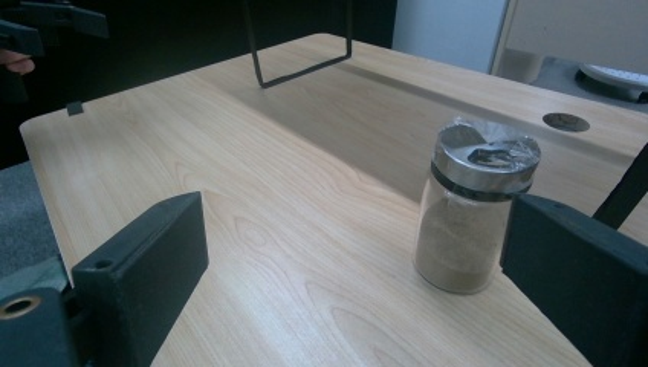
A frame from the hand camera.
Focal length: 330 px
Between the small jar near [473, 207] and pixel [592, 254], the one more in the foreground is pixel [592, 254].
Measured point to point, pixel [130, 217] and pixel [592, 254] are 400 millimetres apart.
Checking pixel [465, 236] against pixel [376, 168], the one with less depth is pixel [465, 236].
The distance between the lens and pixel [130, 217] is 365 millimetres.
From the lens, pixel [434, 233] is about 241 millimetres away.
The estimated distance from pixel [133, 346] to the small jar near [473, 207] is 199 millimetres.
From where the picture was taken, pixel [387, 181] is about 393 millimetres away.
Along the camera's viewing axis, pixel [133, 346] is 61 millimetres out.
